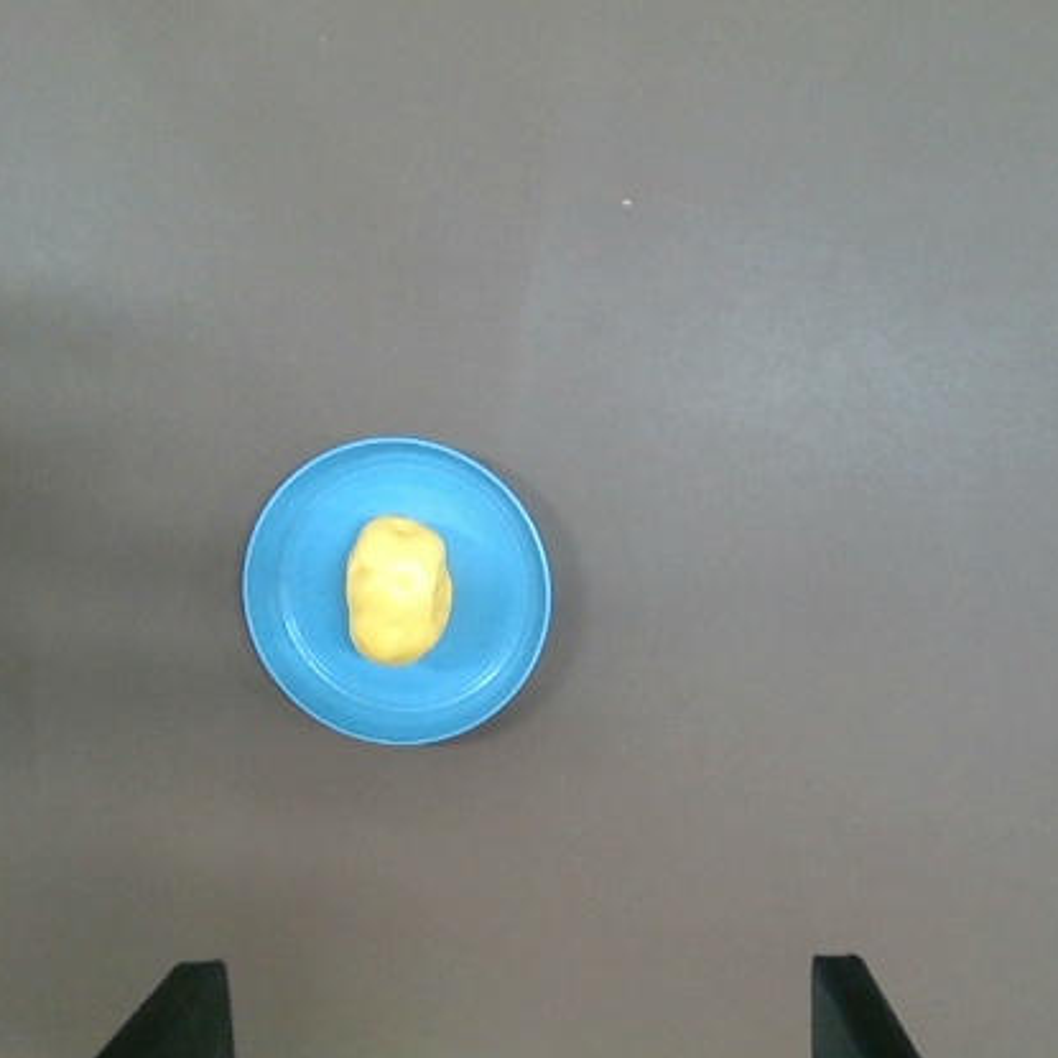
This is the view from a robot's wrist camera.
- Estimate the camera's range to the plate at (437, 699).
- 65.7 cm
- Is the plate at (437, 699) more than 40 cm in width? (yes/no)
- no
